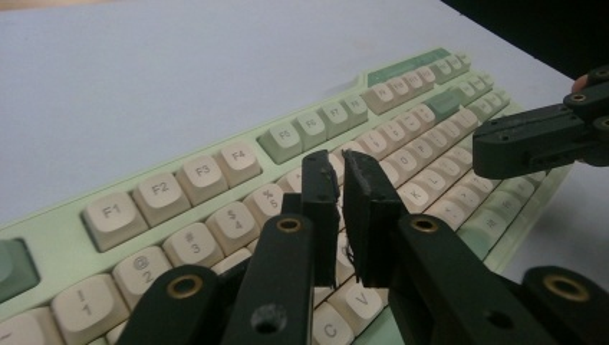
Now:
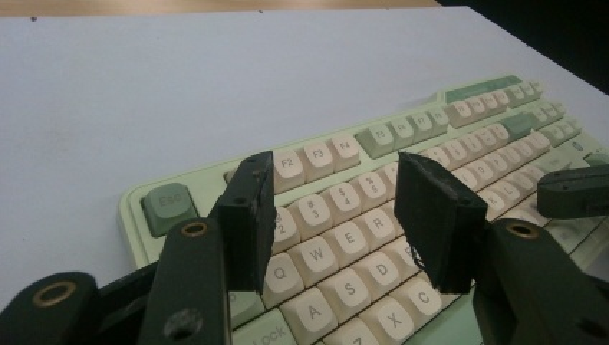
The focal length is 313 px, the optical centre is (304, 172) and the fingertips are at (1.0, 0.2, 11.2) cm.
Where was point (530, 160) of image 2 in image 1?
[458, 140]
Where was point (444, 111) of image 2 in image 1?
[362, 97]
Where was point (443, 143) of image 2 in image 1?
[360, 134]
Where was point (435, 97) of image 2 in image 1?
[357, 81]
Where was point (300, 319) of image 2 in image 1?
out of view
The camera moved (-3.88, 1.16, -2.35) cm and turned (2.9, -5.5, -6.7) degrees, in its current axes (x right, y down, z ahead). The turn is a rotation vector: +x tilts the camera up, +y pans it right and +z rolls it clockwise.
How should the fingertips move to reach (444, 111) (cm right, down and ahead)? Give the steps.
In image 1: (362, 97)
Lens distortion: small
Without the rotation = (362, 97) rotated by (-2.9, 5.5, 6.7) degrees = (401, 121)
Shift in x = 401 - 444 = -43 px
Pixels from centre = 401 - 304 = 97 px
Depth = (focal length * move right - pixels from centre * move ahead) / shift = (313 * (-3.88) - 97 * (-2.35)) / (-43) = (-1214.44 - (-227.95)) / (-43) = -986.49 / (-43) = 22.9 cm
Right of the camera = (x - centre x) * depth / focal length = (444 - 304) * 22.9 / 313 = 10.2 cm
Down from the camera = (y - centre y) * depth / focal length = (111 - 172) * 22.9 / 313 = -4.5 cm
Offset = (right, down, depth) - fingertips = (10.2, -4.5, 22.9) - (1.0, 0.2, 11.2) = (9.2, -4.7, 11.7) cm
Between the fingers? no
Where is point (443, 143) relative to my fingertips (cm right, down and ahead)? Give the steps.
In image 1: (360, 134)
Lens distortion: small
Without the rotation = (360, 134) rotated by (-2.9, 5.5, 6.7) degrees = (395, 158)
Shift in x = 395 - 443 = -48 px
Pixels from centre = 395 - 304 = 91 px
Depth = (focal length * move right - pixels from centre * move ahead) / shift = (313 * (-3.88) - 91 * (-2.35)) / (-48) = (-1214.44 - (-213.85)) / (-48) = -1000.59 / (-48) = 20.8 cm
Right of the camera = (x - centre x) * depth / focal length = (443 - 304) * 20.8 / 313 = 9.2 cm
Down from the camera = (y - centre y) * depth / focal length = (143 - 172) * 20.8 / 313 = -1.9 cm
Offset = (right, down, depth) - fingertips = (9.2, -1.9, 20.8) - (1.0, 0.2, 11.2) = (8.2, -2.1, 9.6) cm
Between the fingers? no
